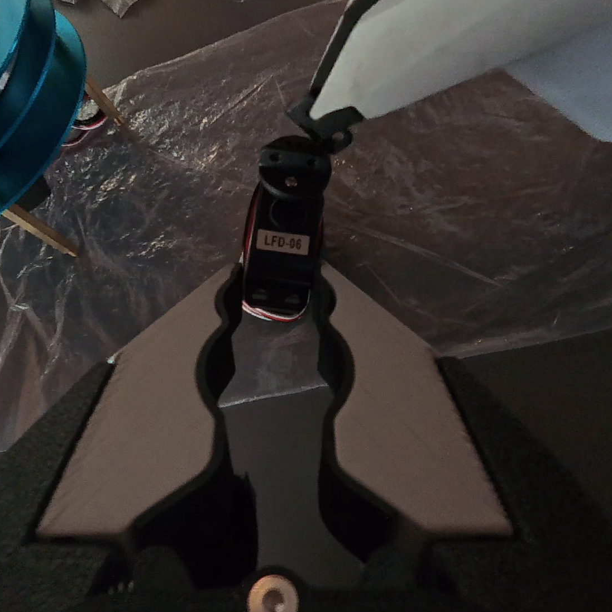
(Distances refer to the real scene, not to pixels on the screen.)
* **the spot at column 575, row 306 / the spot at column 572, row 291 distance:** 0.005 meters
* **the spot at column 379, row 421 camera distance:** 0.081 meters
* **the spot at column 379, row 421 to the spot at column 273, row 259 dist:** 0.063 meters
* **depth reading for the spot at column 84, row 238:** 0.199 meters
* **camera range to the spot at column 575, row 306:** 0.147 meters
* **Euclidean distance the spot at column 505, row 31 to the spot at column 479, row 18:** 0.005 meters
